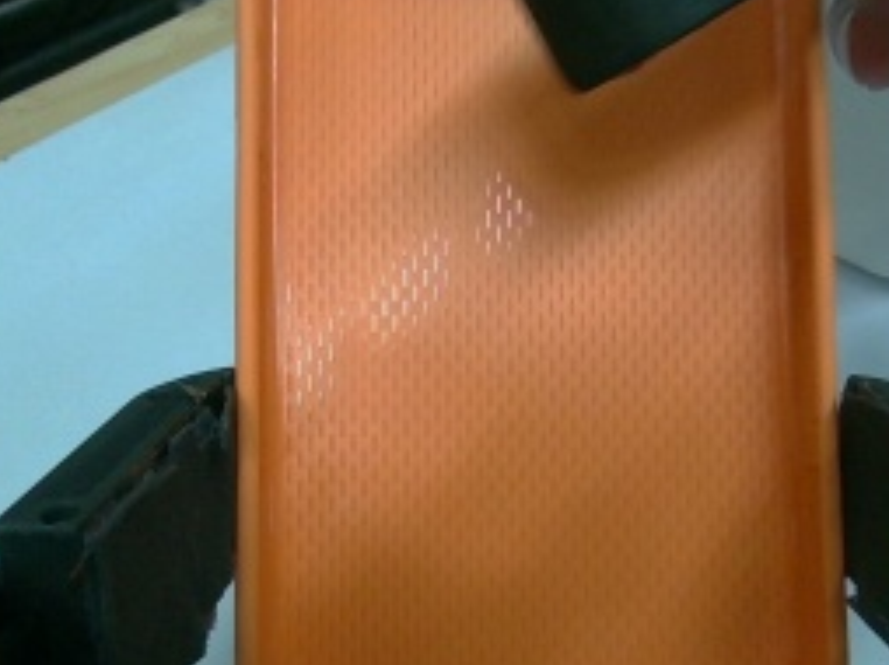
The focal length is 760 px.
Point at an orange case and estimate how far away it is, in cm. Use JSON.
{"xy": [540, 540], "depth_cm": 9.1}
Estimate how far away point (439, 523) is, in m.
0.09
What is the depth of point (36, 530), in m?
0.06
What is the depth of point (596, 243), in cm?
9.4
